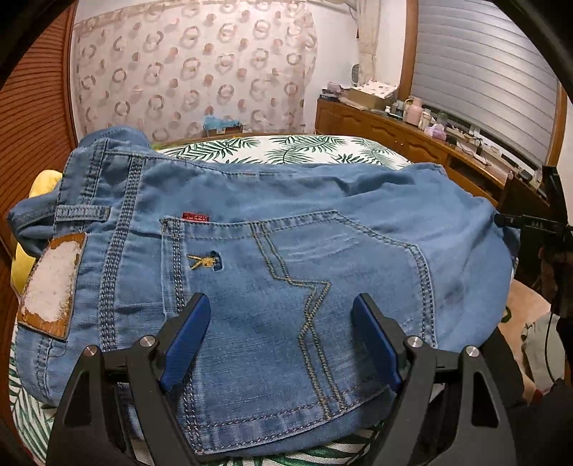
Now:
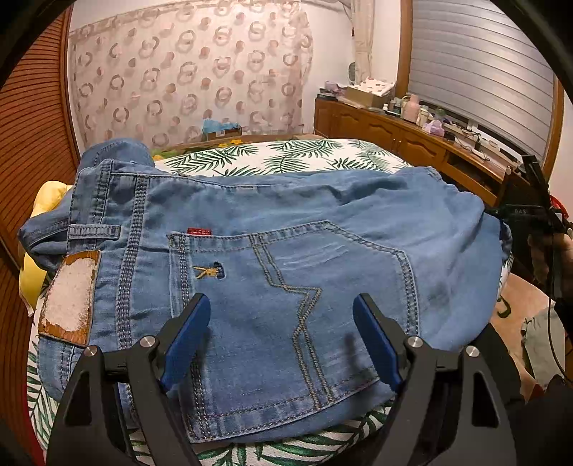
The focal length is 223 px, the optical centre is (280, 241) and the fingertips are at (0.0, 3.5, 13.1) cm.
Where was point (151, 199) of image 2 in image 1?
[145, 180]
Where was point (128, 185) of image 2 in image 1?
[121, 165]
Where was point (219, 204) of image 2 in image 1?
[218, 190]
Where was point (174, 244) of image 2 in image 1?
[168, 229]
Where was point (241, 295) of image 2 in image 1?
[241, 289]
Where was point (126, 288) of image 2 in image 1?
[111, 276]
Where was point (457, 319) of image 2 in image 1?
[471, 319]
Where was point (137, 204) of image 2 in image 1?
[130, 185]
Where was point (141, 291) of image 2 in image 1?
[129, 280]
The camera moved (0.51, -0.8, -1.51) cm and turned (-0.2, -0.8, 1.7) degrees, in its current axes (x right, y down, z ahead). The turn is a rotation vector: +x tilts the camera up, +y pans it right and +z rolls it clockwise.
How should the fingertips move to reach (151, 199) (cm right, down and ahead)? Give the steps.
In image 1: (145, 180)
Lens distortion: too large to triangulate
Estimated depth ~ 15.5 cm
Right of the camera ~ -10.4 cm
Down from the camera ~ -3.4 cm
From the fingertips = (right, down, depth) - fingertips = (-10.4, -3.4, 15.5) - (0.0, 3.5, 13.1) = (-10.4, -6.9, 2.4) cm
Between the fingers? no
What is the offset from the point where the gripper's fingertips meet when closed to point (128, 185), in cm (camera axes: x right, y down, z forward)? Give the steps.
In image 1: (121, 165)
Lens distortion: too large to triangulate
Estimated depth ~ 14.5 cm
Right of the camera ~ -12.3 cm
Down from the camera ~ -4.5 cm
From the fingertips = (right, down, depth) - fingertips = (-12.3, -4.5, 14.5) - (0.0, 3.5, 13.1) = (-12.3, -8.0, 1.4) cm
Between the fingers? no
